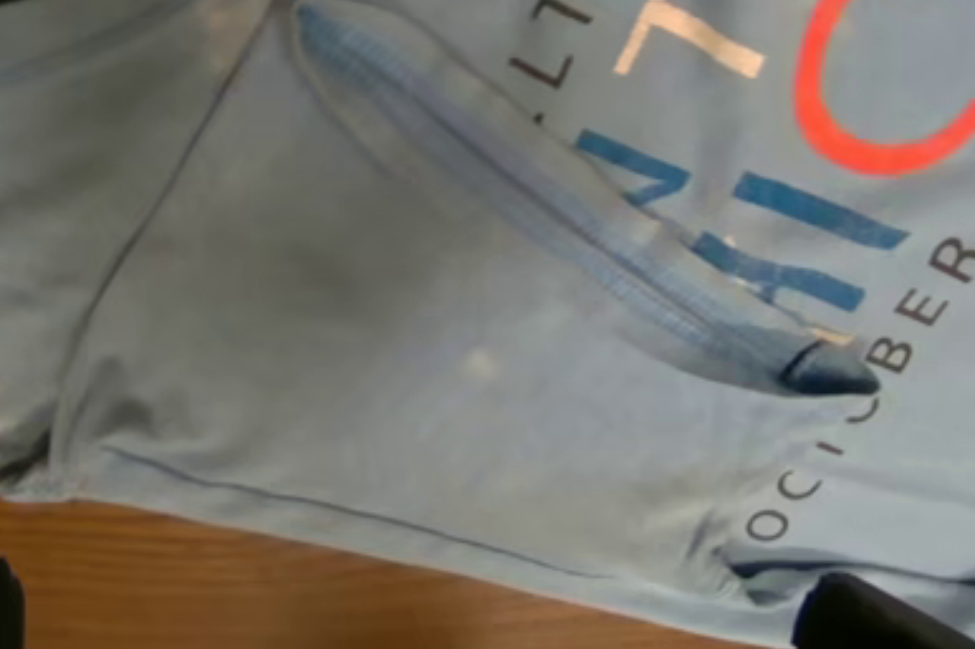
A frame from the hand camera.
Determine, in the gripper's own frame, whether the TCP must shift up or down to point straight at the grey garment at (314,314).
Down

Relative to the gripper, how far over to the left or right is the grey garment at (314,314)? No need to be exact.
Left 0.03 m

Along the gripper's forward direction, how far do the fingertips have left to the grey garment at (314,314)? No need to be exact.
About 0.14 m

